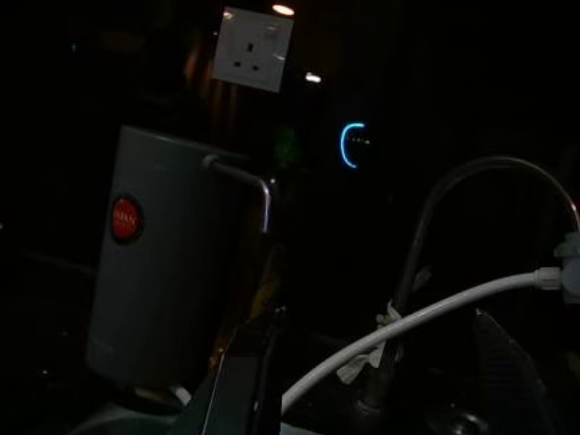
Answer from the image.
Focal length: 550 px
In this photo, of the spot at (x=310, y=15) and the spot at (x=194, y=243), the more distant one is the spot at (x=310, y=15).
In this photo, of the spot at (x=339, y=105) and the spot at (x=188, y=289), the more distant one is the spot at (x=339, y=105).
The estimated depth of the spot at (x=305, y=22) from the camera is 60.8 cm.
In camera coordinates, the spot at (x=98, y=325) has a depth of 53.5 cm.
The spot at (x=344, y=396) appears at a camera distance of 59.1 cm.
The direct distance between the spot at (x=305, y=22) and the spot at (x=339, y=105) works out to 9.7 cm.
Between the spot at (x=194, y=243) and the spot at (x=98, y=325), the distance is 12.5 cm.
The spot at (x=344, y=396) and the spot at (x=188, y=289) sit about 21.3 cm from each other.
